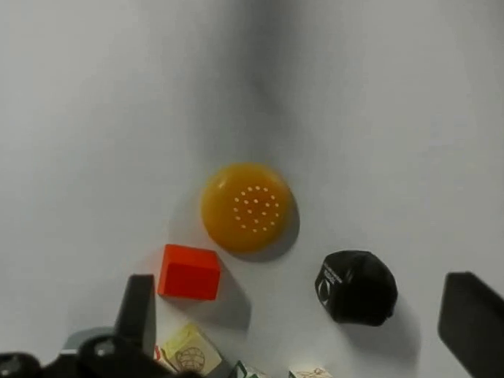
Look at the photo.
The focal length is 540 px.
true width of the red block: 1.6 inches
